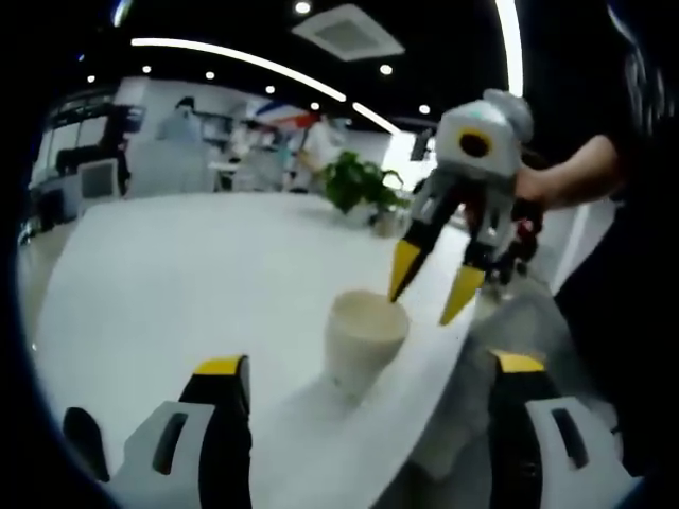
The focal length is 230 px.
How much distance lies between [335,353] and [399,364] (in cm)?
13.7

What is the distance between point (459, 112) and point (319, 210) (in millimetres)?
984

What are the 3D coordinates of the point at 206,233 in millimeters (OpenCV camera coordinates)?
(-412, -71, 491)

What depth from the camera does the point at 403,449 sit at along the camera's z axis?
0.165m

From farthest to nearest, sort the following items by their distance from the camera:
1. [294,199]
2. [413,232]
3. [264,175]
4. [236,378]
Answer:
[264,175] → [294,199] → [413,232] → [236,378]

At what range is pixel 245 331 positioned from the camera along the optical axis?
0.853 ft

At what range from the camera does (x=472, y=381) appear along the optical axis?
0.895ft

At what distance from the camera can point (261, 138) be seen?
14.171 feet

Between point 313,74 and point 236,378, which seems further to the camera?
point 313,74

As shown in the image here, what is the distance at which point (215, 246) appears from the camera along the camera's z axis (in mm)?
444

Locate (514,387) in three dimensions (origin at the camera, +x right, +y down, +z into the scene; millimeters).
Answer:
(59, 49, 63)

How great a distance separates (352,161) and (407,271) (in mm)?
772

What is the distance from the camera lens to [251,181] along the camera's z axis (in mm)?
2319

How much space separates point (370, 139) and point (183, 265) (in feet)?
20.241

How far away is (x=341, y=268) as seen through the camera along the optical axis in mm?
522

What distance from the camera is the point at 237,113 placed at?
363.9cm

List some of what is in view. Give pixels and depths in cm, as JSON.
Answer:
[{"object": "cup", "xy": [364, 341], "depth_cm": 16.5}]

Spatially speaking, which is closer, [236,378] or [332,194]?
[236,378]
